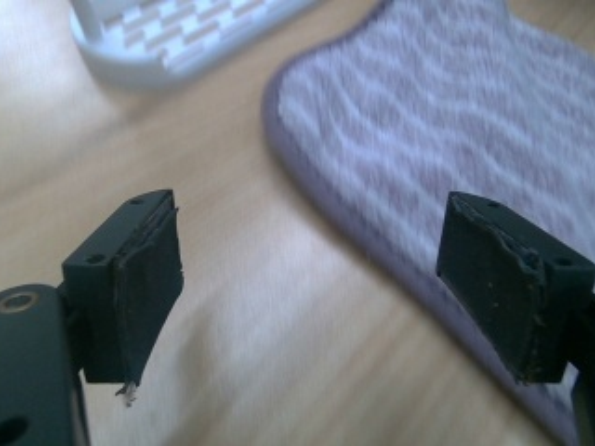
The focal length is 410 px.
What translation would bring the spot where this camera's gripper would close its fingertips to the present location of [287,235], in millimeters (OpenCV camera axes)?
(-5, 9, 40)

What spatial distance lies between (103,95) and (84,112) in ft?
0.038

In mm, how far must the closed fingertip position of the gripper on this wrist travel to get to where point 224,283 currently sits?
47

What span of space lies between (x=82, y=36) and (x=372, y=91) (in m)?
0.126

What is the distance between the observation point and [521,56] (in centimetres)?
18.7

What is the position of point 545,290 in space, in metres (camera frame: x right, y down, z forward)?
(0.045, 0.012, 0.074)

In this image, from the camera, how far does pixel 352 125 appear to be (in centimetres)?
16.0

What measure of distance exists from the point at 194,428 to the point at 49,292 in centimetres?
6.8

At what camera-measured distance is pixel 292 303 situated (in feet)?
0.445

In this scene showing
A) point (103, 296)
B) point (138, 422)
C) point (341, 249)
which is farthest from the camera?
point (341, 249)

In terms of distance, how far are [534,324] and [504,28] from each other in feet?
0.559

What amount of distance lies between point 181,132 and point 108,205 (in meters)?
0.043

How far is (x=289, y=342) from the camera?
0.129 metres

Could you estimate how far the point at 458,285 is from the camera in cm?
10.1

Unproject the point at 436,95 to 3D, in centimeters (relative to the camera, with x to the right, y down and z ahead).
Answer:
(5.8, -5.3, 17.0)

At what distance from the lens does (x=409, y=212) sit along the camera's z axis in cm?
14.1

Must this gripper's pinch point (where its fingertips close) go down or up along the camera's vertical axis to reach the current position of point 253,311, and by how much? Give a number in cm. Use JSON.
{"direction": "down", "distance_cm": 3.4}

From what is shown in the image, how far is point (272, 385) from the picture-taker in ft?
0.402

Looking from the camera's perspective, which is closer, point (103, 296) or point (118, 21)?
point (103, 296)

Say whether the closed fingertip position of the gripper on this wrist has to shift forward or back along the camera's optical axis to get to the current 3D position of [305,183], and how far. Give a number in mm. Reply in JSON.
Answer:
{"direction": "forward", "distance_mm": 42}

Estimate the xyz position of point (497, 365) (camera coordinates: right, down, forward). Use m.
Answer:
(0.062, 0.044, 0.127)

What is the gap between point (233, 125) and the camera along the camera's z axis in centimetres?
17.2

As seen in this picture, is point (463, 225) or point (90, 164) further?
point (90, 164)

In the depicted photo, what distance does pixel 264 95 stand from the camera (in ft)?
0.574

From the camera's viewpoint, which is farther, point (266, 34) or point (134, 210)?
point (266, 34)

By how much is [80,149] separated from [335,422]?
139 mm

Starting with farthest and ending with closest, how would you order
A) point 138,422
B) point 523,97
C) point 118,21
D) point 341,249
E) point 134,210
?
point 118,21 → point 523,97 → point 341,249 → point 138,422 → point 134,210
